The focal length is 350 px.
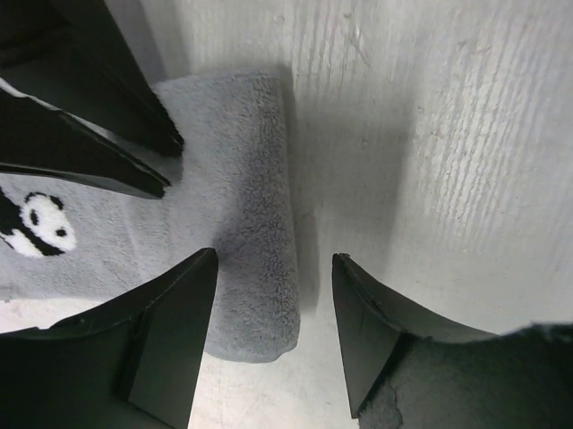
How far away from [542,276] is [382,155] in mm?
90

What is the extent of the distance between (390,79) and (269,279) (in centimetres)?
9.9

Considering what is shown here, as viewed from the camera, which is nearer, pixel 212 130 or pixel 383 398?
pixel 383 398

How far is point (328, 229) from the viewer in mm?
175

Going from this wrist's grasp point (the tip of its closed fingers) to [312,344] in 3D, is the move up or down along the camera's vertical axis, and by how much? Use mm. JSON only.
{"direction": "down", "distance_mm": 58}

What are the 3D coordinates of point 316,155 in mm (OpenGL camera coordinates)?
(14, 29, -160)

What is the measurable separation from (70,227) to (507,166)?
23.5cm

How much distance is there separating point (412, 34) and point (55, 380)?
14.7 cm

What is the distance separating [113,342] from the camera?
0.208 feet

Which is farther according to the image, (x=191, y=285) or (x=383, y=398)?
(x=191, y=285)

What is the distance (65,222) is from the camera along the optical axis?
0.702ft

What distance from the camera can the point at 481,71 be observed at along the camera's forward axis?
0.425ft

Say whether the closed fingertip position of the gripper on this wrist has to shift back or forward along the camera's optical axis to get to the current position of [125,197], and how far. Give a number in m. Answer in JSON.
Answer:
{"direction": "forward", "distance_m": 0.033}

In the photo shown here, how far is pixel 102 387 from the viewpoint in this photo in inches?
2.42

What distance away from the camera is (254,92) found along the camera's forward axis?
139mm

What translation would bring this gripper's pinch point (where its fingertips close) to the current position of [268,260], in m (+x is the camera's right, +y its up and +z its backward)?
(-0.002, -0.002, -0.010)

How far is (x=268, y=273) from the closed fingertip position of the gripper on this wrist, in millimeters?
14

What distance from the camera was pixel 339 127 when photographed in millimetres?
152

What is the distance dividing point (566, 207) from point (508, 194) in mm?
22

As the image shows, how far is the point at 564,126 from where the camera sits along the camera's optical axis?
12.9 cm

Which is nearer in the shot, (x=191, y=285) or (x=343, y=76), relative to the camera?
(x=191, y=285)

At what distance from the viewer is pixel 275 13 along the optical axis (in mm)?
140

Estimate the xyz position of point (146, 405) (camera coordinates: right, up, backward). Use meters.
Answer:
(-0.031, -0.042, -0.078)

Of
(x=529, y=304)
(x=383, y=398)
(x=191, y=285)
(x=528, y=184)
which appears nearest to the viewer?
(x=383, y=398)

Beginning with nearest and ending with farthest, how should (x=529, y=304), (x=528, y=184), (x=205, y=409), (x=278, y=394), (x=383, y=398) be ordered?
(x=383, y=398), (x=528, y=184), (x=529, y=304), (x=278, y=394), (x=205, y=409)

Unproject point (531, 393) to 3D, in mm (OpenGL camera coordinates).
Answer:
(24, -17, -34)

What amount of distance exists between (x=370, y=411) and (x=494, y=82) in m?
0.122
